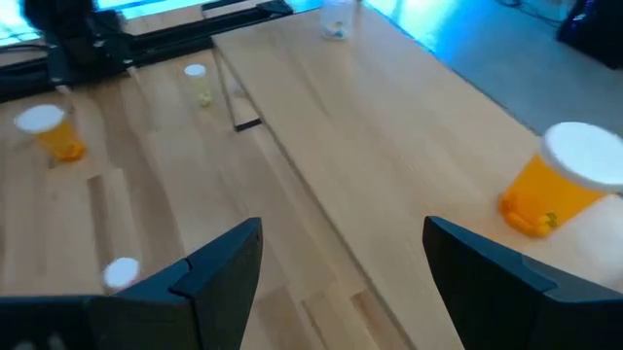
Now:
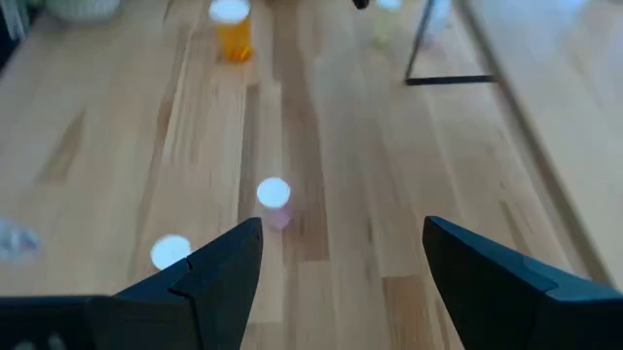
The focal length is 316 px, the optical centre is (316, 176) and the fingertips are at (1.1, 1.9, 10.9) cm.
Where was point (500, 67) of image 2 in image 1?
[260, 110]
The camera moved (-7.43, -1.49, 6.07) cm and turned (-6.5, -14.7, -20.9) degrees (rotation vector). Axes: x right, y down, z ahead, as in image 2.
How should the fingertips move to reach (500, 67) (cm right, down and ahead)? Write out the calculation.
Same point in image 1: (260, 110)
Lens distortion: small
With the camera's turn undone = (260, 110) rotated by (6.5, 14.7, 20.9) degrees = (374, 71)
Disparity in x = 374 - 500 = -126 px
Pixels from centre = 374 - 316 = 58 px
Depth = (focal length * move right - pixels from centre * move ahead) / disparity = (316 * (-7.43) - 58 * 6.07) / (-126) = (-2347.88 - 352.06) / (-126) = -2699.94 / (-126) = 21.4 cm
Right of the camera: about 12.7 cm
Down from the camera: about -7.4 cm
From the fingertips = (right, down, depth) - fingertips = (12.7, -7.4, 21.4) - (1.1, 1.9, 10.9) = (11.6, -9.3, 10.5) cm
Between the fingers? no
